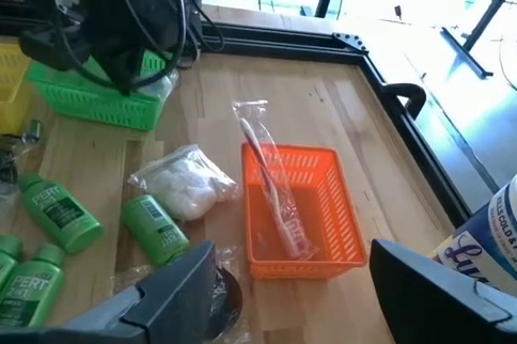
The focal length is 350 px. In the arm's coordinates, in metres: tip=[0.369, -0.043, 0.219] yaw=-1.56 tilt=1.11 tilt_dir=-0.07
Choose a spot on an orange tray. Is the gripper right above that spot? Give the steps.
Orange tray: at (308, 208)
Spot straight below the gripper: below the image
Gap right in the image ≈ 0.075 m
Gap up in the image ≈ 0.203 m
Image right, in the arm's axes = (cos(yaw), sin(yaw)) = (cos(-1.56), sin(-1.56)) = (0.011, -1.000)
Image up, in the arm's axes = (-sin(yaw), cos(yaw)) = (1.000, 0.011)
Move = gap right × image right + gap up × image up = 0.075 × (0.011, -1.000) + 0.203 × (1.000, 0.011) = (0.204, -0.073) m
New position = tip + move = (0.369, -0.043) + (0.204, -0.073) = (0.573, -0.116) m
Distance to move = √(0.204² + (-0.073)²) = 0.217 m
Lined up (within 0.02 m)? 0.217 ≥ 0.02, so no
